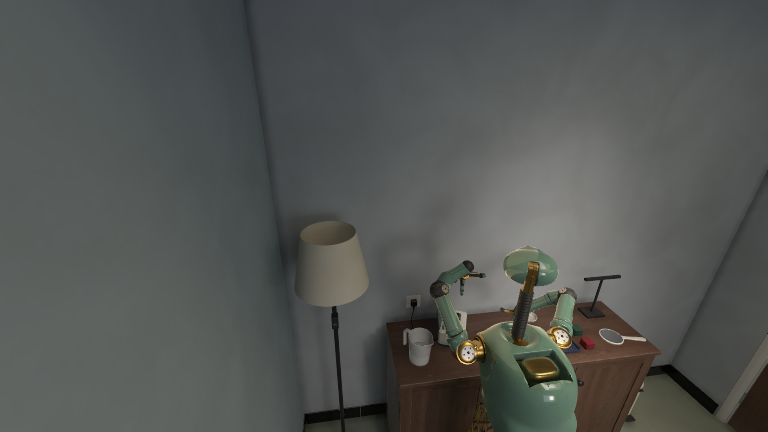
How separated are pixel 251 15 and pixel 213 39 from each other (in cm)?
43.7

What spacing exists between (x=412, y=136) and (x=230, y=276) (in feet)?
3.15

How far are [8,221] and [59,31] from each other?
23.0 cm

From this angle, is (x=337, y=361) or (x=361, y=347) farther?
(x=361, y=347)

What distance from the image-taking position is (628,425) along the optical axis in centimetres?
209.5

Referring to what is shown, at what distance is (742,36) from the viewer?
4.876 feet

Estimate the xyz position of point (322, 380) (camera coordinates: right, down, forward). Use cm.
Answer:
(-38.4, 102.8, 197.2)

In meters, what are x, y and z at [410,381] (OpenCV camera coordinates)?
(0.125, 0.779, 1.485)

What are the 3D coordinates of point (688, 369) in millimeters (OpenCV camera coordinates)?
(2229, 1124, 2310)

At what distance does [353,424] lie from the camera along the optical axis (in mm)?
2095

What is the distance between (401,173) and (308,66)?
0.61 metres

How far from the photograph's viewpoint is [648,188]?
1754 mm

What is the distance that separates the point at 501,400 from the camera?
3.343 feet

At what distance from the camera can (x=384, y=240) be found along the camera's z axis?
5.384 ft

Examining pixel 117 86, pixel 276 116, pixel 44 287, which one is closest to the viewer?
pixel 44 287

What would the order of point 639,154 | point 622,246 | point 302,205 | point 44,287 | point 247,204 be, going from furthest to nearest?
point 622,246
point 639,154
point 302,205
point 247,204
point 44,287

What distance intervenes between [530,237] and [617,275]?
0.58 metres

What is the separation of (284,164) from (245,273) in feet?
1.91

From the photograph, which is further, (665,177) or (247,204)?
(665,177)

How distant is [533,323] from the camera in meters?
1.84

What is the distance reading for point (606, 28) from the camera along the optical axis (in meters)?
1.38

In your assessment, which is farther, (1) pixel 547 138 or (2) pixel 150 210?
(1) pixel 547 138

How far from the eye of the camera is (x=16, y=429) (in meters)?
0.29
